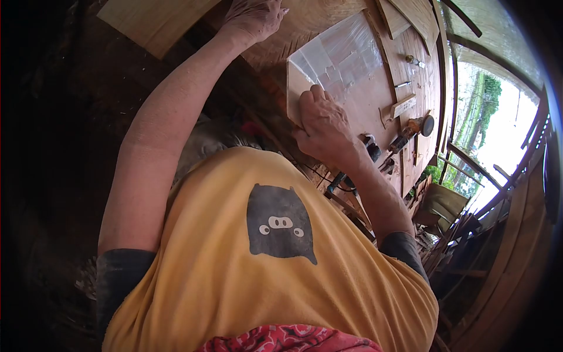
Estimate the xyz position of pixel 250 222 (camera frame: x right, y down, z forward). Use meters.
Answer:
(-0.034, 0.047, 0.183)

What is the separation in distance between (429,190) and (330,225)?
3.10 m

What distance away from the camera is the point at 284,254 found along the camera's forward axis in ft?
0.53

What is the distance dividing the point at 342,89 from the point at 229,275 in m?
0.52

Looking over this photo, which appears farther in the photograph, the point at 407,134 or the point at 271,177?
the point at 407,134

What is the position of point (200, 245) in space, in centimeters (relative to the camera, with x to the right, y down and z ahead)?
(-7.3, 6.2, 14.1)

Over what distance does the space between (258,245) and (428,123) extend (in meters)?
0.92

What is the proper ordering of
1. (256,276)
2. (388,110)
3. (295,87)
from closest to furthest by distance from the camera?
(256,276)
(295,87)
(388,110)

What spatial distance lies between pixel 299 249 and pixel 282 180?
118mm

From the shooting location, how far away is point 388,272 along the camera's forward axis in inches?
6.47

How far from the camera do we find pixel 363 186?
30.2 cm

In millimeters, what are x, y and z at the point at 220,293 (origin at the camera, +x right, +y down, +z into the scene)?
(-49, 91, 113)

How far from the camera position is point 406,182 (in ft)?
3.83

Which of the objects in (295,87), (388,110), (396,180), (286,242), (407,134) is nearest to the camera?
(286,242)

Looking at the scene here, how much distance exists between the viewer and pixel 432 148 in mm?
1183

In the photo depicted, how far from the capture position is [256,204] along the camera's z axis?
207 millimetres

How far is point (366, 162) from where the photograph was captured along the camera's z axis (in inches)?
11.04

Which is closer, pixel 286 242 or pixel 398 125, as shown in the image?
pixel 286 242

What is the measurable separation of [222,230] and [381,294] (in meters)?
0.17

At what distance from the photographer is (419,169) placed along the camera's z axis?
1196 mm

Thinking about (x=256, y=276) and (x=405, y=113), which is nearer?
(x=256, y=276)

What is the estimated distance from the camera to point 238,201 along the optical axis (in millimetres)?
202

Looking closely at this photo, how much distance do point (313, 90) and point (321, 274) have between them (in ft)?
0.94
